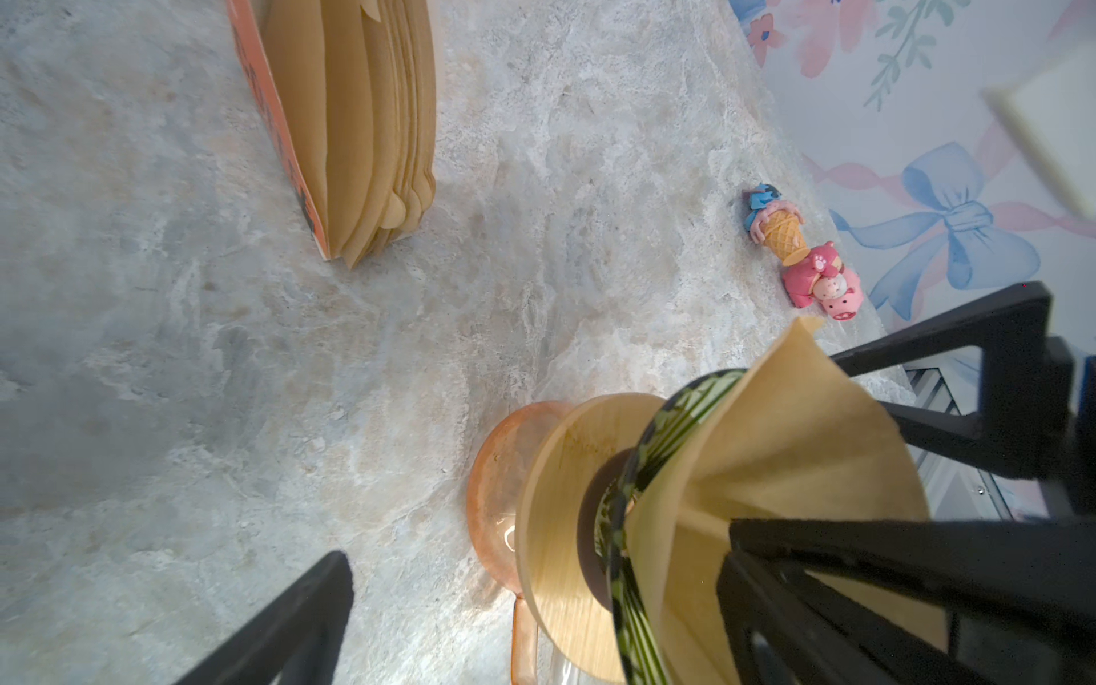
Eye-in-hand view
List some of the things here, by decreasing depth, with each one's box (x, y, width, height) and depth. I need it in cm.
- pink pig figurine: [783, 241, 81, 80]; 34.0 cm
- ice cream cone figurine: [744, 184, 66, 82]; 32.9 cm

